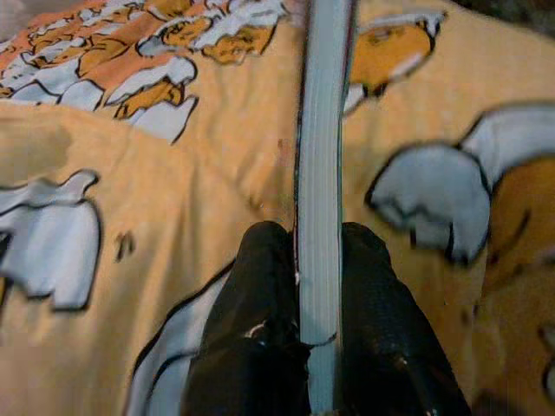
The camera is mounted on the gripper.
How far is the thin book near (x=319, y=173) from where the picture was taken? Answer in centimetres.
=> 7.2
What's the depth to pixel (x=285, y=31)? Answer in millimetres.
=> 505
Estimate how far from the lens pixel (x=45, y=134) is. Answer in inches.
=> 16.0
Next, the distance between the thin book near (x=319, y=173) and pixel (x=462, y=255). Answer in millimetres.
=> 255
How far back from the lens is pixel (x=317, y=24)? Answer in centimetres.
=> 7.4
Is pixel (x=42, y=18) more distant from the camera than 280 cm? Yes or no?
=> No
